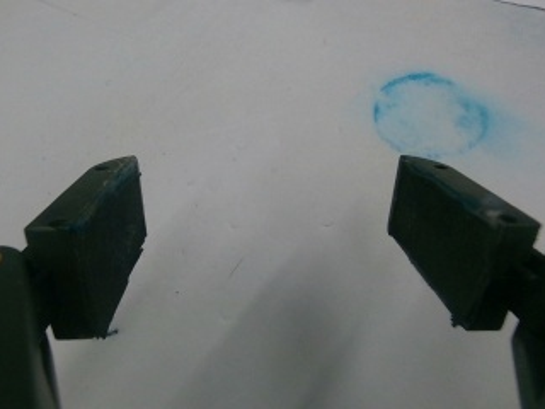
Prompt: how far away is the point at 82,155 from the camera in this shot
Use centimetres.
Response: 17.9 centimeters.

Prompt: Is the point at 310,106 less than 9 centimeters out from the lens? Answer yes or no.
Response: No.

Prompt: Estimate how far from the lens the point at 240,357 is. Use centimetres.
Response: 12.4 centimeters.

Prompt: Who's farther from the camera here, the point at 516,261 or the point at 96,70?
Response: The point at 96,70.

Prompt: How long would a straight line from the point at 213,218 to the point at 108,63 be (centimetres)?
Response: 13.3 centimeters.

